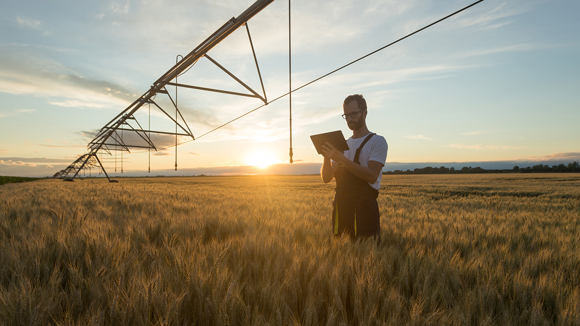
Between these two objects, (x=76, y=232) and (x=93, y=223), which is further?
(x=93, y=223)

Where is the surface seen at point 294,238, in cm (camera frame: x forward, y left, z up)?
(311, -6, -98)

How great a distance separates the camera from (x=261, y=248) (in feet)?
8.29

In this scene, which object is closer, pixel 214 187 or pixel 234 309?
pixel 234 309

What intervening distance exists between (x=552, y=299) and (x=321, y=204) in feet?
20.5

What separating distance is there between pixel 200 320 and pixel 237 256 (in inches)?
38.9

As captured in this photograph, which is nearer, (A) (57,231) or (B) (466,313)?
(B) (466,313)

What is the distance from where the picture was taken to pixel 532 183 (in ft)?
85.7

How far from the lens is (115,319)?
4.56 ft

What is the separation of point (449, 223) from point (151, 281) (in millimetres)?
5136

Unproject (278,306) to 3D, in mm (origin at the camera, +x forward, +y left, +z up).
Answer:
(1536, 74, -913)

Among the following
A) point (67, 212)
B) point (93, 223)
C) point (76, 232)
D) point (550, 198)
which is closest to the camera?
point (76, 232)

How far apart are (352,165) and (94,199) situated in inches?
364

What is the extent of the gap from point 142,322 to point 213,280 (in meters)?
0.48

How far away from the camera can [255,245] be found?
8.57ft

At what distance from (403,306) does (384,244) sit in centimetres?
173

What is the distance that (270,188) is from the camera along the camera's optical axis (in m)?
22.6

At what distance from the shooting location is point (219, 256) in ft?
6.95

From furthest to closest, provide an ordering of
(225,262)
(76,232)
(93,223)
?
(93,223), (76,232), (225,262)

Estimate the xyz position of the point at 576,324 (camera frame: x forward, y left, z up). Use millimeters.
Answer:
(1454, -1724, -973)

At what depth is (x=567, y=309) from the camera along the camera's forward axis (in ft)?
5.17

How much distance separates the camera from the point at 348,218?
339 centimetres

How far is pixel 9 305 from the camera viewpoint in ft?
4.61
